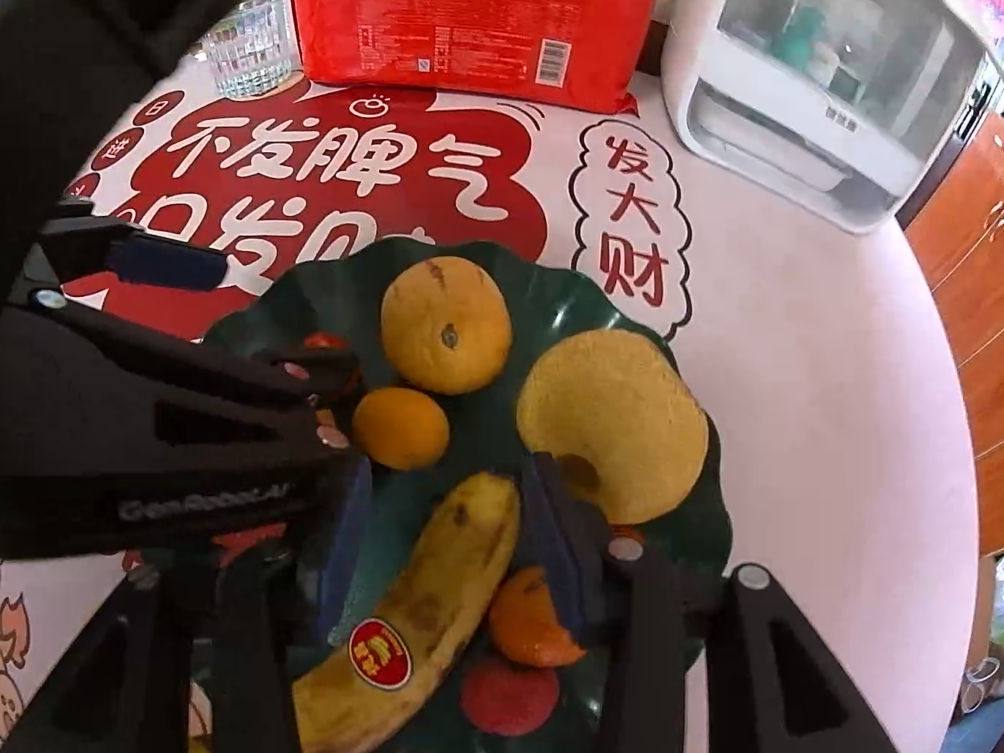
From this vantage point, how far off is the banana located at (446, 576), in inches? 5.0 in.
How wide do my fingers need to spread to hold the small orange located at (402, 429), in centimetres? 3.6 cm.
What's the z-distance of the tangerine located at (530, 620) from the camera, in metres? 0.119 m.
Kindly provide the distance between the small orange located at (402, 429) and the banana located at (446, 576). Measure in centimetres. 5.4 cm.
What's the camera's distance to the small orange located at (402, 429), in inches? 6.2 in.
